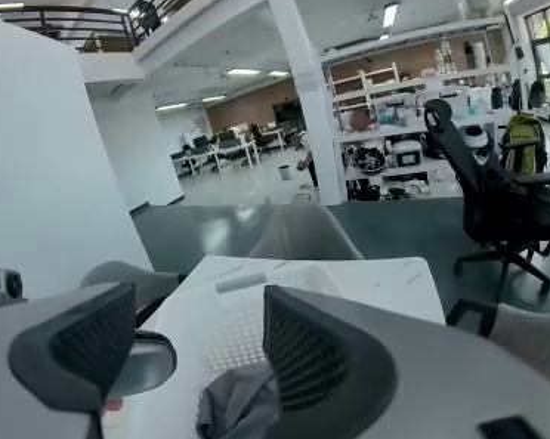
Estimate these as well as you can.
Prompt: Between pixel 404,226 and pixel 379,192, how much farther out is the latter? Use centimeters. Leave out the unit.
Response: 73

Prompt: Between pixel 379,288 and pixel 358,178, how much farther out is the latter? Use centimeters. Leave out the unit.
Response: 187

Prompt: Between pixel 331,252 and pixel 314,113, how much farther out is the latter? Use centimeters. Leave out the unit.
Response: 127

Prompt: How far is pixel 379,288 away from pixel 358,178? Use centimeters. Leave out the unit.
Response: 207

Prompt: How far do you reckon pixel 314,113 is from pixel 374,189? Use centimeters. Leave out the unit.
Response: 125

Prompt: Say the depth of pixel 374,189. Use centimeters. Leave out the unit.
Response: 284

